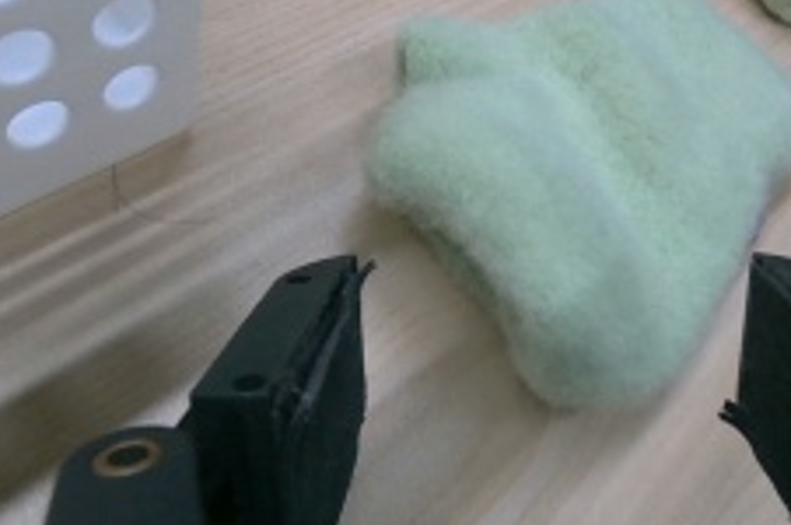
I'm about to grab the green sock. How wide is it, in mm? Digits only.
83
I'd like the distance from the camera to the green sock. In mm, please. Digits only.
148
